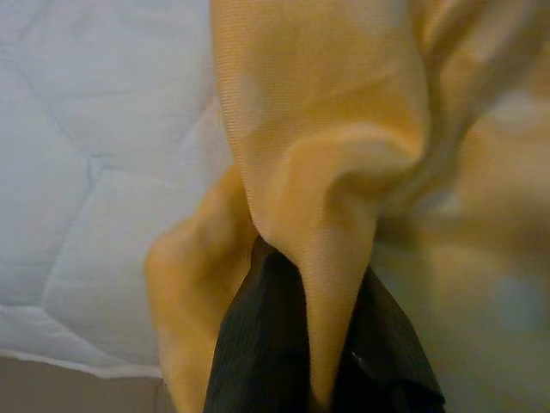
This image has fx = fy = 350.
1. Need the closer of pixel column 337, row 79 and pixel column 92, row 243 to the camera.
Pixel column 337, row 79
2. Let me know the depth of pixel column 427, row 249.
3.6 inches
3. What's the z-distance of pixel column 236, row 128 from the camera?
2.8 inches
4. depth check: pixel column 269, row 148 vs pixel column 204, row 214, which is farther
Pixel column 204, row 214
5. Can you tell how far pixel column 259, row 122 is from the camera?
2.7 inches
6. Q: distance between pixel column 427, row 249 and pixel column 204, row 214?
2.4 inches
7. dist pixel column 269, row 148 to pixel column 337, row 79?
0.8 inches
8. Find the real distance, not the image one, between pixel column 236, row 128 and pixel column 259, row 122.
0.2 inches
